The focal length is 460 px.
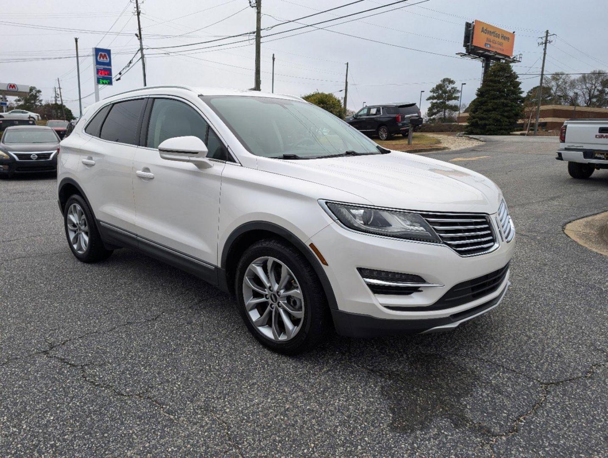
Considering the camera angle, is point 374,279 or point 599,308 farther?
point 599,308

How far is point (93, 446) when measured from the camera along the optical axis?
7.30 feet

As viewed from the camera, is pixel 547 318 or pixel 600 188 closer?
pixel 547 318

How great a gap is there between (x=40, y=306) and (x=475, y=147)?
2110cm

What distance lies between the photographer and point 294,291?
2836 millimetres

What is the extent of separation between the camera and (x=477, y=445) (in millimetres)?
2256

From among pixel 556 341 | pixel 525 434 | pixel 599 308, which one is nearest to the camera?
pixel 525 434

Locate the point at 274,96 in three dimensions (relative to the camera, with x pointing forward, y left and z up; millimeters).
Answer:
(4219, 269, 1205)

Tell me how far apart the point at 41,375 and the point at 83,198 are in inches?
95.4

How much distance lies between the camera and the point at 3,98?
232 ft

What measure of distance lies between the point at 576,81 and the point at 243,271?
84645 millimetres

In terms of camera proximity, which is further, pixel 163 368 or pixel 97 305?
pixel 97 305

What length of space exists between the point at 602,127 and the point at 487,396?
9212mm

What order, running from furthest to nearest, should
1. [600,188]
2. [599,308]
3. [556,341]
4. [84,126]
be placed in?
[600,188] > [84,126] > [599,308] > [556,341]

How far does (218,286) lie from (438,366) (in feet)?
5.25

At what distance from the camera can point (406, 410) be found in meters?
2.52

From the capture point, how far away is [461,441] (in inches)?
89.8

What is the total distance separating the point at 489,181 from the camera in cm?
353

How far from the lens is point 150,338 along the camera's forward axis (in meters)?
3.30

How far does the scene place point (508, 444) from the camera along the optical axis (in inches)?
89.1

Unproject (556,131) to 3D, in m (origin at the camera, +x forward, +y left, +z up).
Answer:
(51.69, -28.23, 10.88)

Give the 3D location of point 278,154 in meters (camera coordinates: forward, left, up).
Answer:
(3.29, 0.18, 0.53)

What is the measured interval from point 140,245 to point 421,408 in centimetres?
269
